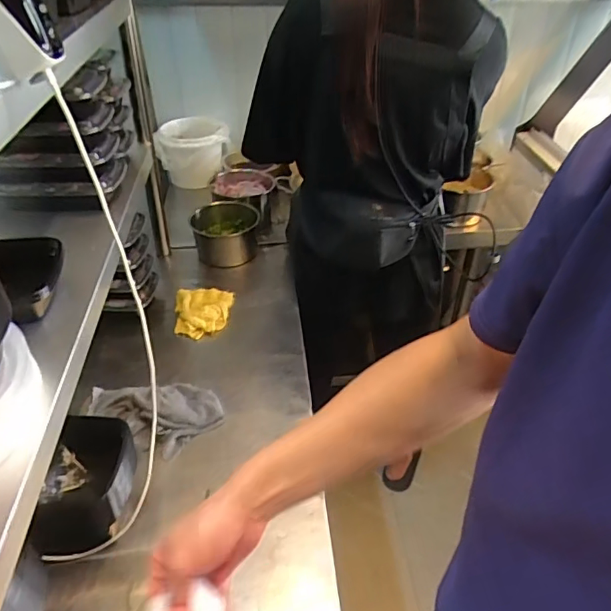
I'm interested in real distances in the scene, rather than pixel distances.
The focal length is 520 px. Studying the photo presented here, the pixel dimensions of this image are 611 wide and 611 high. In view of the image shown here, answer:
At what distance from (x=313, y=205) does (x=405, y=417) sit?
0.590 meters

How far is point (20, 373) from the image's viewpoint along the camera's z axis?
21.19 inches

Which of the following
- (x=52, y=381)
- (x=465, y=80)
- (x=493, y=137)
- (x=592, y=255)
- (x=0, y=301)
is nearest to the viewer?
(x=592, y=255)

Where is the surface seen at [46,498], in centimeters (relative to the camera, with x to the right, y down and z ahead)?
(-32.7, 24.4, 65.8)

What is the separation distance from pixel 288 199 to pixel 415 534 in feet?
3.029

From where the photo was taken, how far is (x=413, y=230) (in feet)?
3.310

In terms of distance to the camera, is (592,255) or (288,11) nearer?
(592,255)

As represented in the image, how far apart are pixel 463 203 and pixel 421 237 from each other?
0.981 feet

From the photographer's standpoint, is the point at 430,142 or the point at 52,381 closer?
the point at 52,381

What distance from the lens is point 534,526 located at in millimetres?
318

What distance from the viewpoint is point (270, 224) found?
4.400ft

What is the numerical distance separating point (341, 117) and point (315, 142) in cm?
7.7

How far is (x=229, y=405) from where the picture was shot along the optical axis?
0.919 m

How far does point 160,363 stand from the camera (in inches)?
38.30

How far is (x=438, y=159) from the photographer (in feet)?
3.069

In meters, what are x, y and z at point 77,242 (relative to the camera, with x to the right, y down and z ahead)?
(-0.378, -0.105, 0.863)

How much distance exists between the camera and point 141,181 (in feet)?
3.440

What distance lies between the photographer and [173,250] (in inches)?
48.83

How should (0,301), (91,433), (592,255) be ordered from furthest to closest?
(91,433), (0,301), (592,255)

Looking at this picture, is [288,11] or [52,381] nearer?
[52,381]

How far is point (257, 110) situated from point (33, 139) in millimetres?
382

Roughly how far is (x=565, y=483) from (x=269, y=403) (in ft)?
2.227

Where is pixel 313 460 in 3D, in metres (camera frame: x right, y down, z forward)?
(0.007, 0.137, 0.458)
